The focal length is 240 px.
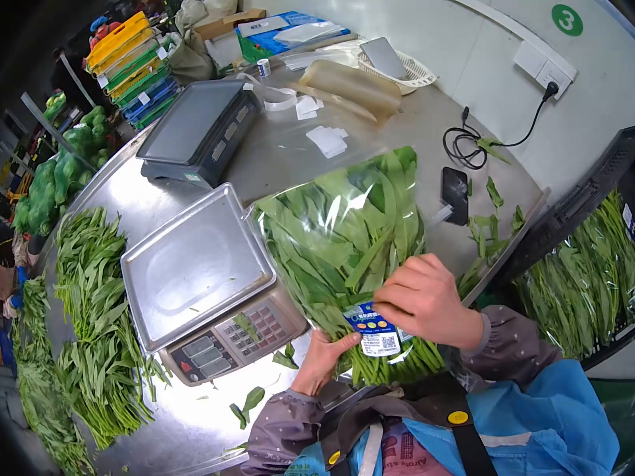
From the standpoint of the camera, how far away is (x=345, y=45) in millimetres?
830

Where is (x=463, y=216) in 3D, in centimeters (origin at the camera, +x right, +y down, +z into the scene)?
(37.8, -5.9, 55.2)

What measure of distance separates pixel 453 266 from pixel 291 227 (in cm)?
88.6

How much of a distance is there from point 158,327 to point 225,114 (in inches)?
21.31

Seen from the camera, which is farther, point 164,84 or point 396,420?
point 164,84

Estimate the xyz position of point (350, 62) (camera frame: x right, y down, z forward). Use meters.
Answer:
(0.118, -0.687, 0.762)

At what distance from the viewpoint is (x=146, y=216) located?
631 mm

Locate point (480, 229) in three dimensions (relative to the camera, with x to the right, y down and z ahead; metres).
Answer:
(0.427, -0.026, 0.536)

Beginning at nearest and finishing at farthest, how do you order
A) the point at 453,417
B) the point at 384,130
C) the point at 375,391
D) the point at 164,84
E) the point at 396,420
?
the point at 453,417
the point at 396,420
the point at 375,391
the point at 384,130
the point at 164,84

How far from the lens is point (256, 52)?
102.0 centimetres

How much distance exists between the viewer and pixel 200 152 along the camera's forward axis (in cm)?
52.7

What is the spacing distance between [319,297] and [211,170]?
1.530 ft

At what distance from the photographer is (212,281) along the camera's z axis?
1.409 ft

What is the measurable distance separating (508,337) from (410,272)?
0.148 metres

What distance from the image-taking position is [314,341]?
346 mm

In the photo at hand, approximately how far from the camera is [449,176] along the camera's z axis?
0.585m

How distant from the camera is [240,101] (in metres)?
0.609

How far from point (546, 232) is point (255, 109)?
2.939 ft

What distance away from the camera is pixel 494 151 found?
624mm

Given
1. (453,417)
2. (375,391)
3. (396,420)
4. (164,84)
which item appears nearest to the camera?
(453,417)

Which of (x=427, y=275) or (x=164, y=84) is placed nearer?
(x=427, y=275)

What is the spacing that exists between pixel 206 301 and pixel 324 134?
0.534 metres
